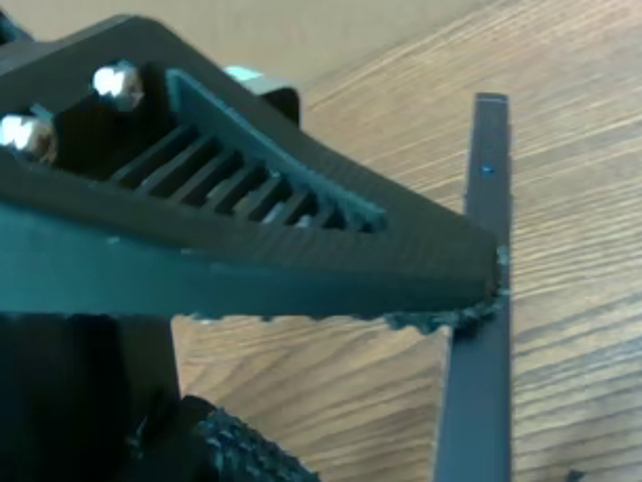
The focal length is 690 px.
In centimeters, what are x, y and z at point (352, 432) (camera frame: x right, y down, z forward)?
(1.6, 9.6, 33.6)

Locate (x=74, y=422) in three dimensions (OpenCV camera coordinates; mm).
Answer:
(-51, 37, 137)

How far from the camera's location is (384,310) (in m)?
0.085

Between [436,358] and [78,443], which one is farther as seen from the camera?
[436,358]

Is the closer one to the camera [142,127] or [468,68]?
[142,127]

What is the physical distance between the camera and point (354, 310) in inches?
3.33

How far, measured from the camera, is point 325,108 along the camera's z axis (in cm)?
53.3

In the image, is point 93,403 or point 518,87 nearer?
point 93,403

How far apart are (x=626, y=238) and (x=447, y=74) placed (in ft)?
0.651

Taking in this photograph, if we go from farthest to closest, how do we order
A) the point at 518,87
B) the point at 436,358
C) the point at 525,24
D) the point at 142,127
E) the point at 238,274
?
the point at 525,24
the point at 518,87
the point at 436,358
the point at 142,127
the point at 238,274

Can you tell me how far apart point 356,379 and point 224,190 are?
271mm

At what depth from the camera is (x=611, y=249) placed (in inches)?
12.65

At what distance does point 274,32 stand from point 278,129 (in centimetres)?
45.3

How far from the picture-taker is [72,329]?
13.2 cm

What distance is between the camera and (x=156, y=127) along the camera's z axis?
0.109 meters

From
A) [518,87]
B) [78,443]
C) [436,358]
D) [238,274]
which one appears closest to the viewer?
[238,274]

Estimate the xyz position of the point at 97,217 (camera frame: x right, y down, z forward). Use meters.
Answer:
(-0.026, -0.003, 0.080)

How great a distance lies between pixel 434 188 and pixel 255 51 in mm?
218

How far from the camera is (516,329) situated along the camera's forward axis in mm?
323

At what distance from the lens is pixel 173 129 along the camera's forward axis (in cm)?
11.0

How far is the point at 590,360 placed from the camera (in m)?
0.293
